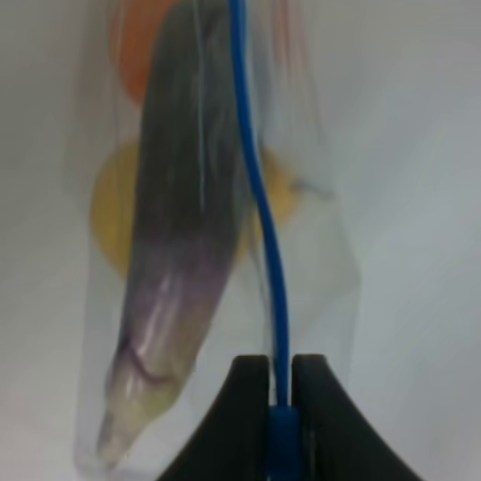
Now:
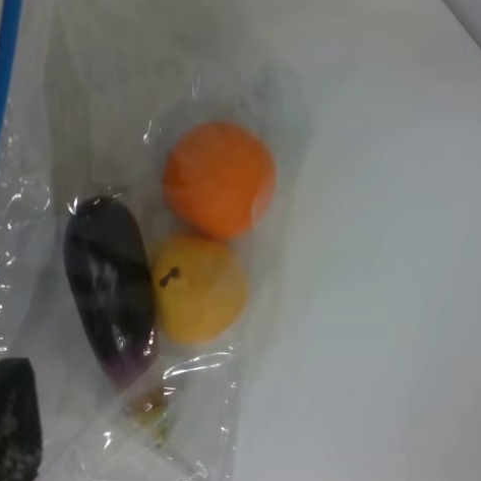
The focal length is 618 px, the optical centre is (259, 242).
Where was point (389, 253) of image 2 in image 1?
[439, 238]
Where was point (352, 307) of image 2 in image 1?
[384, 291]
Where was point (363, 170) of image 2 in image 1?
[437, 135]
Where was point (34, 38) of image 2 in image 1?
out of view
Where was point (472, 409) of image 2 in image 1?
[478, 420]
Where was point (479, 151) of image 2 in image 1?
out of view
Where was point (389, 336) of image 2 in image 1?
[415, 329]
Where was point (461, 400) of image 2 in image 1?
[469, 409]
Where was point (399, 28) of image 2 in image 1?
out of view
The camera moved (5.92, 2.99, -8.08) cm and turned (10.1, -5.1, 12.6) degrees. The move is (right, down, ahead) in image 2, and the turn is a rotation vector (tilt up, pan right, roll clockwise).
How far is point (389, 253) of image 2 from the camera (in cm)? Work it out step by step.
Same point in image 1: (439, 238)
Lens distortion: small
Corrected for the turn = (439, 238) rotated by (-10.1, 5.1, -12.6) degrees = (509, 301)
Parallax in x = 509 - 389 = 120 px
Pixels from centre = 509 - 259 = 250 px
Depth = (focal length × move right - pixels from centre × move ahead) / parallax = (618 × 5.92 - 250 × (-8.08)) / 120 = (3658.56 - (-2020)) / 120 = 5678.56 / 120 = 47.3 cm
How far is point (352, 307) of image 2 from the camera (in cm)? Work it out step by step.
Same point in image 1: (384, 291)
Lens distortion: small
Corrected for the turn = (384, 291) rotated by (-10.1, 5.1, -12.6) degrees = (467, 368)
Parallax in x = 467 - 352 = 115 px
Pixels from centre = 467 - 259 = 208 px
Depth = (focal length × move right - pixels from centre × move ahead) / parallax = (618 × 5.92 - 208 × (-8.08)) / 115 = (3658.56 - (-1680.64)) / 115 = 5339.2 / 115 = 46.4 cm
